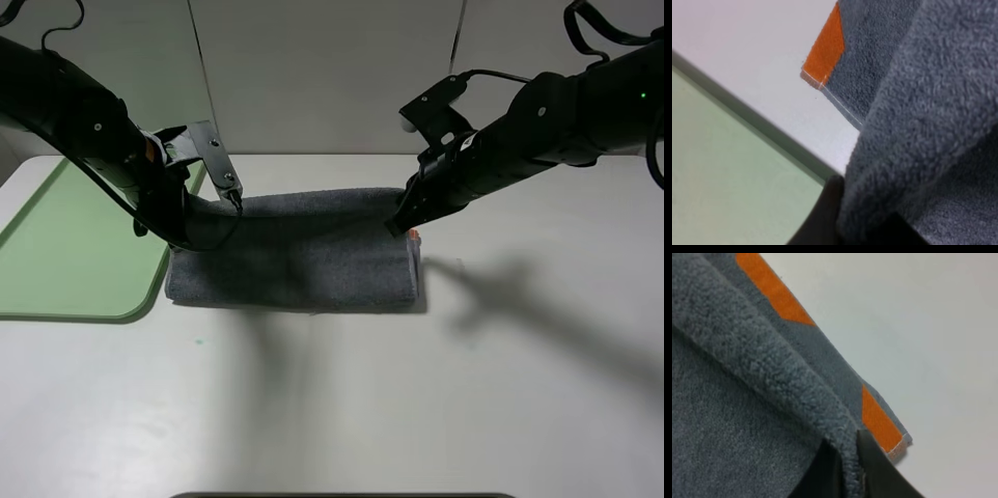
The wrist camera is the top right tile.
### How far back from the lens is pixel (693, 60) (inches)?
Around 10.2 in.

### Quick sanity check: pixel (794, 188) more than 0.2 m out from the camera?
Yep.

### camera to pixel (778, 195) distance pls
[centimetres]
Around 24.4 cm.

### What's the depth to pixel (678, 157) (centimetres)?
Around 28.2 cm.

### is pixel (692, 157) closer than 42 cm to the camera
Yep.

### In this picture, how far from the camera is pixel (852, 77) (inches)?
Around 8.1 in.

